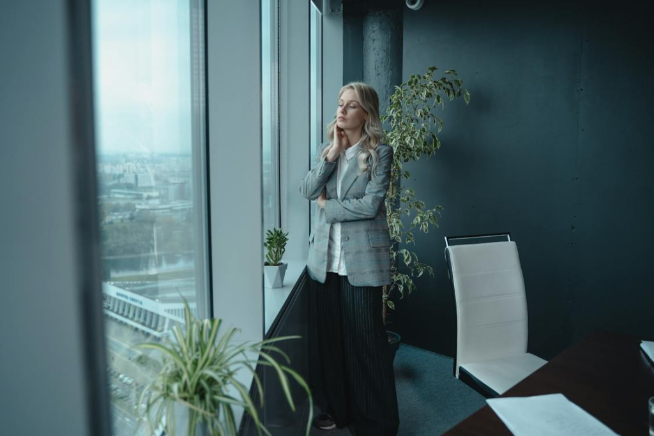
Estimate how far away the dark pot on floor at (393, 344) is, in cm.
318.0
